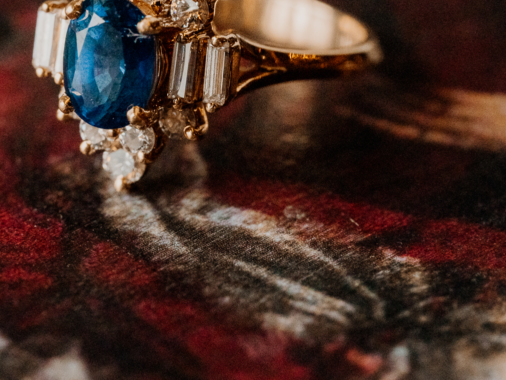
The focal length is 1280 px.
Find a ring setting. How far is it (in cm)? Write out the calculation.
Pixel: (177, 46)
Opposite edges: (33, 60), (366, 29)
Span in pixels = sqrt((366 - 33)^2 + (60 - 29)^2) = 334 px
Actual span: about 1.8 cm
Depth = focal length * actual span / span in pixels = 1280 * 1.8 / 334 = 6.9 cm
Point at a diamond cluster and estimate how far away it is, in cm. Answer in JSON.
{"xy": [173, 35], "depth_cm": 7.0}
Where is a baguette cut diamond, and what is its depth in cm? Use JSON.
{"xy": [46, 38], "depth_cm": 7.3}
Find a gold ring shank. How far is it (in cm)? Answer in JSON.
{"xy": [286, 34], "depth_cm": 9.2}
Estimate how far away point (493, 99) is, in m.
0.080
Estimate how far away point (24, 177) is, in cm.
7.1
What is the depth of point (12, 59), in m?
0.085
